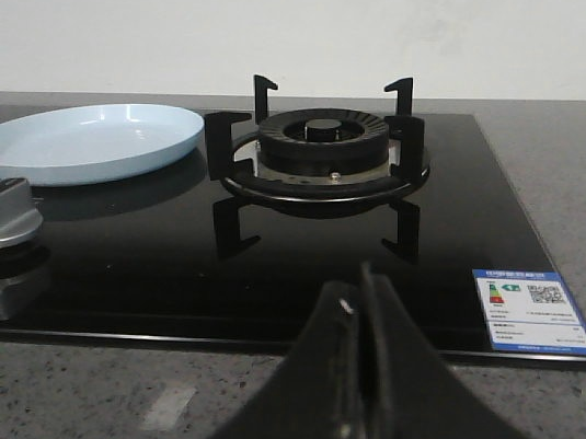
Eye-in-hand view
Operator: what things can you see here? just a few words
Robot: gas stove, pale blue dish, label sticker, dark gripper
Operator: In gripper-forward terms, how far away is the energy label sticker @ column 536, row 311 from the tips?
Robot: 12.5 centimetres or so.
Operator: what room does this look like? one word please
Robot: kitchen
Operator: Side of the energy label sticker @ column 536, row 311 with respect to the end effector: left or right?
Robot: Right, I think.
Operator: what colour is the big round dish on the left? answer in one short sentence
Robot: it's pale blue.
